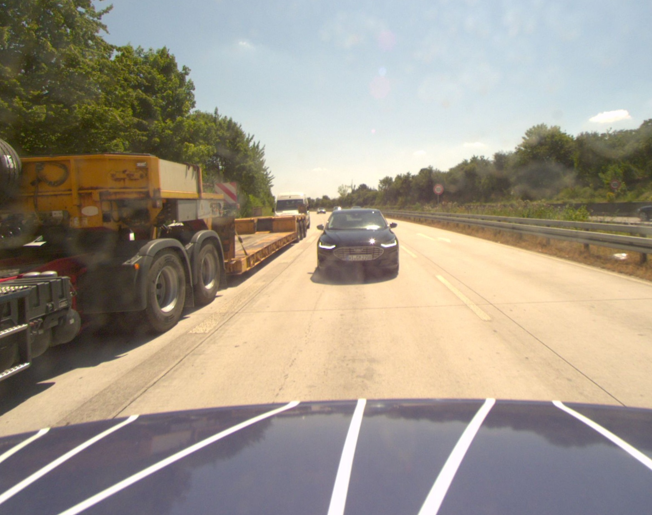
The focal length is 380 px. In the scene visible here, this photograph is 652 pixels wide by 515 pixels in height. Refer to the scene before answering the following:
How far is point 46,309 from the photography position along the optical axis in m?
3.64

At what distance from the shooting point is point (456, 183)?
6632 centimetres

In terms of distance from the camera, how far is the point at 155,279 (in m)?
5.02

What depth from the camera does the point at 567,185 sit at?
36675 mm

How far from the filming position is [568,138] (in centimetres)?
3891

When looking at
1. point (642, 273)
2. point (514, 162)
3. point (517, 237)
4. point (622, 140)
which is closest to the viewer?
point (642, 273)

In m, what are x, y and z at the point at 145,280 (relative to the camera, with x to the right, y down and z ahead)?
(-2.13, 0.24, 4.87)

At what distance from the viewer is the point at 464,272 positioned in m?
8.70

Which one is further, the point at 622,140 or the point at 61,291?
the point at 622,140

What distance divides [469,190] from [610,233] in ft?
184

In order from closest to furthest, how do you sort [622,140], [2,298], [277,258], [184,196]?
1. [2,298]
2. [184,196]
3. [277,258]
4. [622,140]

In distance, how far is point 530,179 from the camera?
140 feet

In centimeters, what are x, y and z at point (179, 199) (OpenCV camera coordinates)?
(-206, -87, 560)

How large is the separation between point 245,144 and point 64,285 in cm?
4669

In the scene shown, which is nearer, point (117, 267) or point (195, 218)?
point (117, 267)

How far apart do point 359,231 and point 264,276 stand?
2585 millimetres

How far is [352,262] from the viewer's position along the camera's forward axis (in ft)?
27.0

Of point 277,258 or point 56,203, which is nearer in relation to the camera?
point 56,203

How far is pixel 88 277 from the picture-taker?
467 centimetres

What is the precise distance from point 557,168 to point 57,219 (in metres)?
45.2

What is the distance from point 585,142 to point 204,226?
133 ft

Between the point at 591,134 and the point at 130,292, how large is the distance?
42.2m

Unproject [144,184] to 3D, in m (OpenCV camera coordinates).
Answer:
(-2.14, -0.90, 4.71)
